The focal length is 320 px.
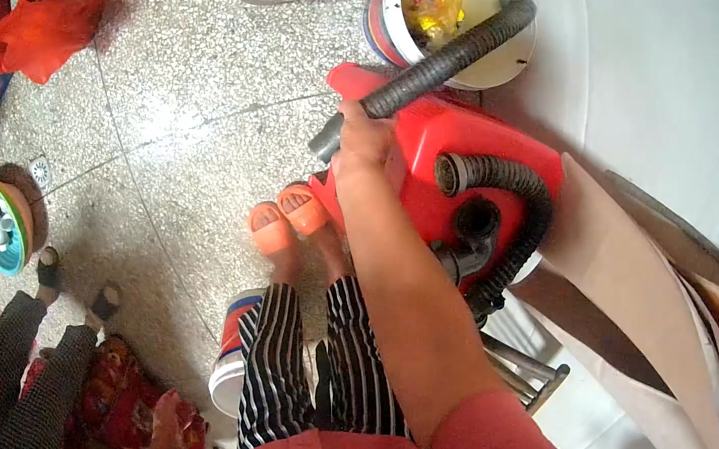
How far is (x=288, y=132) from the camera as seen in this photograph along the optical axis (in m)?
0.774

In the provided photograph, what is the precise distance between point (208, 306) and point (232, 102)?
677 millimetres

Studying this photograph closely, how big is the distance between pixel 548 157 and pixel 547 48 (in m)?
0.308

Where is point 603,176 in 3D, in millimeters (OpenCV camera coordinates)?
(472, -107, 469)

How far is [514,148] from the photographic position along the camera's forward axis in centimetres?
39.0

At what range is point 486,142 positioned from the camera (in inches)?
14.55

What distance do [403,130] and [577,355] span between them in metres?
0.457

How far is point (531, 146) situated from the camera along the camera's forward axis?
403 mm

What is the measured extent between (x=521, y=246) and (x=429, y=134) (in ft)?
0.752

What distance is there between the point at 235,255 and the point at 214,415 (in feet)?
3.167

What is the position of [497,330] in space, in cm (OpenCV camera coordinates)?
(51.5, 37.8, 103.2)

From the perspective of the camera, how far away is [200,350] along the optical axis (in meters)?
1.072

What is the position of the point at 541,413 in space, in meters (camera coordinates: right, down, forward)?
(0.505, 0.495, 0.630)

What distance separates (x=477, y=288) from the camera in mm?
449

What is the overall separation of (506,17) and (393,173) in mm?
291

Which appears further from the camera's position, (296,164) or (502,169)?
(296,164)

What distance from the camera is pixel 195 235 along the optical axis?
84.1 cm

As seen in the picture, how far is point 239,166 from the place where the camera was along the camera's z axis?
785 mm

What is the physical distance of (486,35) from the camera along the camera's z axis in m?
0.347
